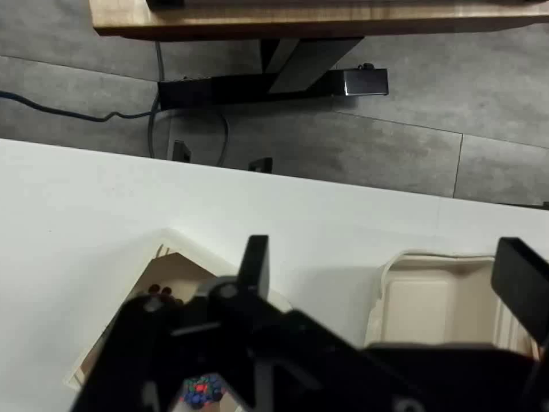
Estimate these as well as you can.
depth of pixel (x=542, y=42) relative to pixel (x=75, y=302), how much more
Answer in m. Answer in JSON. Answer: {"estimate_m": 0.95}
Q: distance between pixel (x=418, y=91) and pixel (x=75, y=302)? Answer in m. Answer in JSON. Answer: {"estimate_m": 1.19}
At what distance from the camera does pixel (x=249, y=71) appear? Answer in m. Answer in JSON. Answer: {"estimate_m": 1.24}
Camera-to-pixel (x=406, y=126) range? Answer in m. Answer in JSON. Answer: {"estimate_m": 1.29}
the depth at pixel (x=418, y=91)? Answer in m. Answer in JSON. Answer: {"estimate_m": 1.29}
How far off is pixel (x=160, y=22) from whoever took this picture? Answer in m. Answer in JSON. Answer: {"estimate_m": 0.40}
